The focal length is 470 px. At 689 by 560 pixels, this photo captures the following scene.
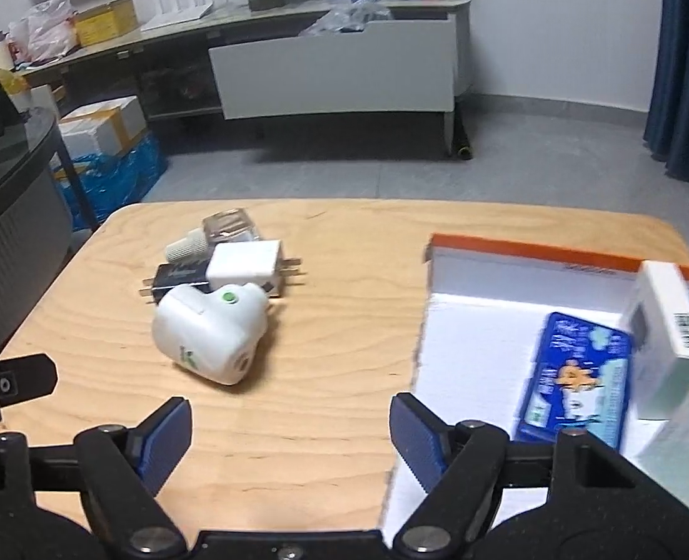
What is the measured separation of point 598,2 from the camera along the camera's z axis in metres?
1.11

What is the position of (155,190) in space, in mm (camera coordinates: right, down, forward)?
(-541, -263, 1249)

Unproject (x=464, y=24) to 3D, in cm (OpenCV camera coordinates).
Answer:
(33.6, -67.4, 107.4)

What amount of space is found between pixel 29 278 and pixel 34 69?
104.5 centimetres

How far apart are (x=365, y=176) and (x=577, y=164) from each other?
62.3cm

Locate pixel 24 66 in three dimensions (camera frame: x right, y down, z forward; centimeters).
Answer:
(-105.5, -74.4, 117.2)

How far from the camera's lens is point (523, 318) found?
11.25 inches

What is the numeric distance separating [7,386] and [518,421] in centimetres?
22.2

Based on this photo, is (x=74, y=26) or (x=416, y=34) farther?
(x=74, y=26)

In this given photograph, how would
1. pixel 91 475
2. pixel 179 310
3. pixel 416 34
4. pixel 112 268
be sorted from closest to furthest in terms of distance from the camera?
pixel 91 475, pixel 179 310, pixel 112 268, pixel 416 34

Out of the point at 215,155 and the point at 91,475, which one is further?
the point at 215,155

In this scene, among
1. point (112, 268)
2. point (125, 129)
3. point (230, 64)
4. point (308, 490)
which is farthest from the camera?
point (125, 129)

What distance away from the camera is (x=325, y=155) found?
1.30 meters

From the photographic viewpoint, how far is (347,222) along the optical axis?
38.7 centimetres

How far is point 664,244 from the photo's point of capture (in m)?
0.34

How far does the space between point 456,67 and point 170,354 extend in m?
1.01

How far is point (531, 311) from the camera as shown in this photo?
29.0cm

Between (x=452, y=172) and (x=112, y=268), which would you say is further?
(x=452, y=172)

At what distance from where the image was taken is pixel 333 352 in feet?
0.93

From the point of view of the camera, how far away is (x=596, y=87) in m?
1.32

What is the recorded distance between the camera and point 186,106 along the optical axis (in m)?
1.27

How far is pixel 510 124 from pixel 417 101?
0.50 m

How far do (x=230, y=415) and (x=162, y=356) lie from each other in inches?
2.83
